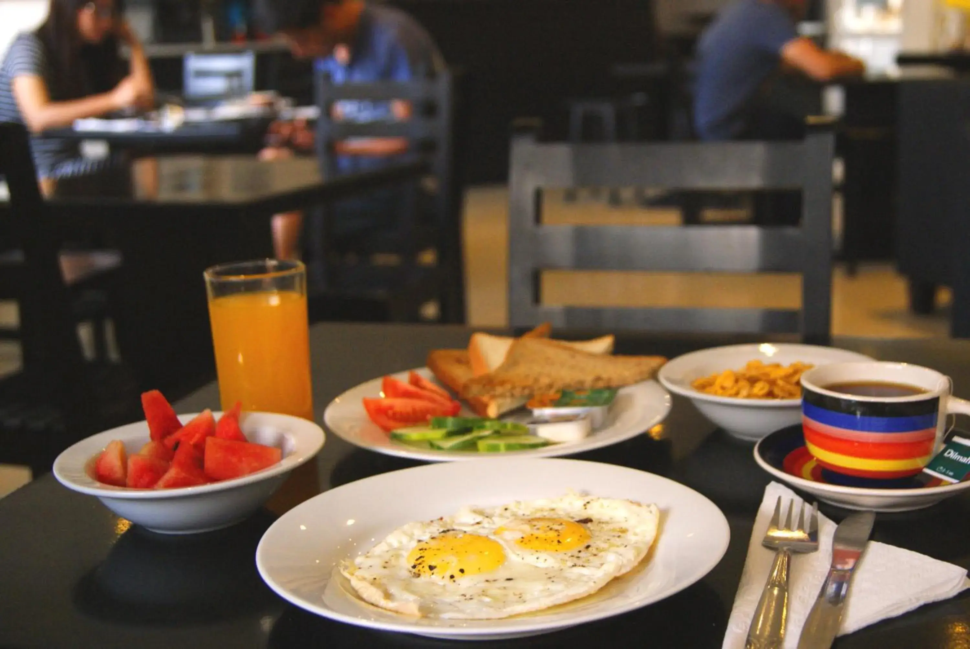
(1) Kindly provide the distance between the plate of toast at column 510, row 401 and the white bowl of watermelon at column 189, row 467. In m, please.
Solution: 0.268 m.
(2) From where this photo was taken, how far away is the white cereal bowl at column 197, row 498? In m, please.
Solution: 0.899 m.
(3) Tell me which of the plate of toast at column 510, row 401 and the fried egg at column 503, row 557 sits nearer to the lens.
Solution: The fried egg.
(4) What distance separates the fried egg at column 503, row 557 from the white cereal bowl at column 197, row 498? In m, please.
Solution: 0.182 m.
(5) What's the depth to the white plate with fried eggs at column 493, row 547? In m, please.
Solution: 0.856 m.
